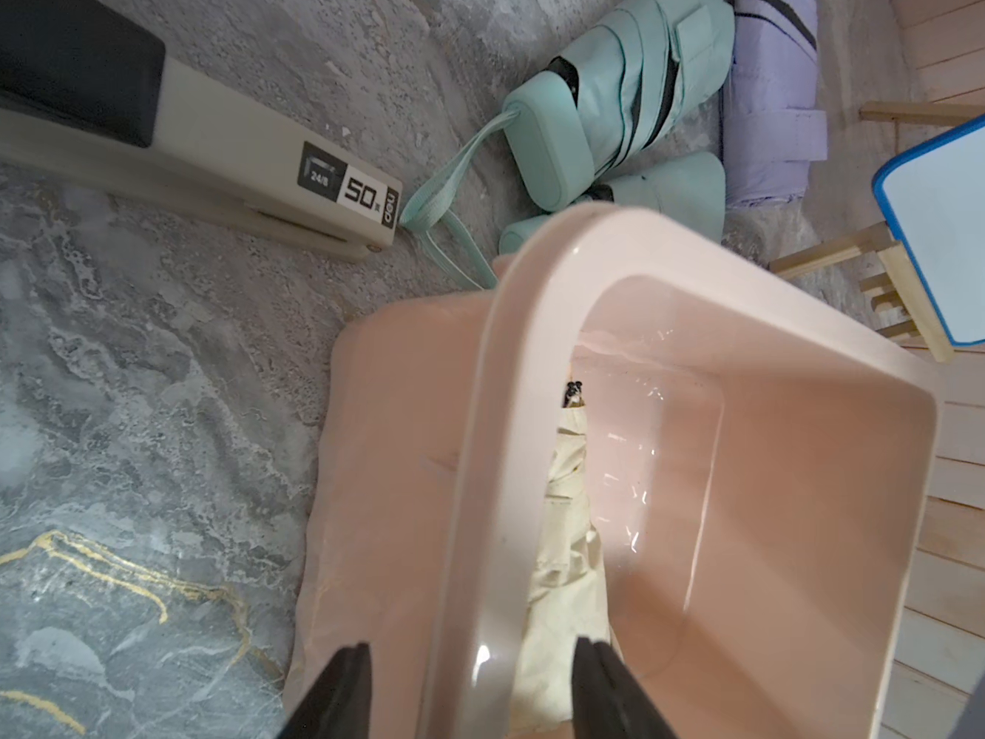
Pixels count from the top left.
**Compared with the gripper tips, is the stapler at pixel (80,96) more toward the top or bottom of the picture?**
The stapler at pixel (80,96) is nearer the top of the picture than the gripper tips.

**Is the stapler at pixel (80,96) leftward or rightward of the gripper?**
left

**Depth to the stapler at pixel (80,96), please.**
4.4in, roughly.

